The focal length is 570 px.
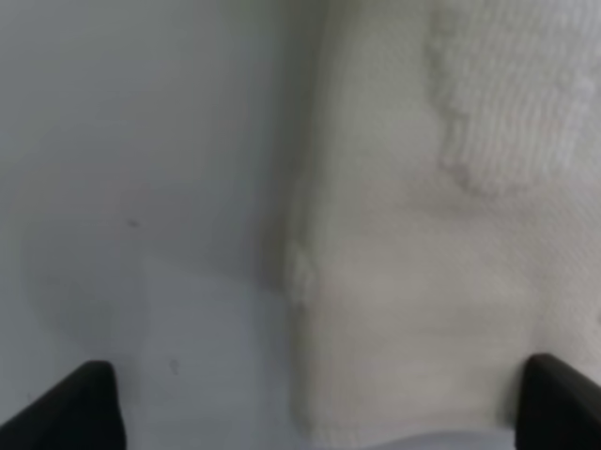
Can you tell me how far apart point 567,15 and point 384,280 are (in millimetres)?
56

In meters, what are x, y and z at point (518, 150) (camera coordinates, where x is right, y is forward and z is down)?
(0.038, 0.102, -0.014)

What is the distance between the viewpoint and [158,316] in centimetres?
13.0

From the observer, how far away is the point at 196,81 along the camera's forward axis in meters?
0.108

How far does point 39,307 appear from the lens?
5.18 inches

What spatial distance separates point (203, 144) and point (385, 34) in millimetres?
40

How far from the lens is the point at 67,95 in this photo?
0.111 m

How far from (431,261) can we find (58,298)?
3.26 inches

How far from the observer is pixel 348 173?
106mm

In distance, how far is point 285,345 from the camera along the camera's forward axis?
131mm

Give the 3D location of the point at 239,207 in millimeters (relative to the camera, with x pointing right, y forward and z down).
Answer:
(-13, 118, -4)

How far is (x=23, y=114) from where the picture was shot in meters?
0.113

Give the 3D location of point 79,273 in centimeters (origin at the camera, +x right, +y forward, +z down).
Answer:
(-4.9, 12.7, 1.0)

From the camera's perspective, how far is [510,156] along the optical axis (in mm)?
102

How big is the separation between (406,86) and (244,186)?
37 millimetres

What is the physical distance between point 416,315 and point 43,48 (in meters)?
0.087

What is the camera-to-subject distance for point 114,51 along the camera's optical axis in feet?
0.349
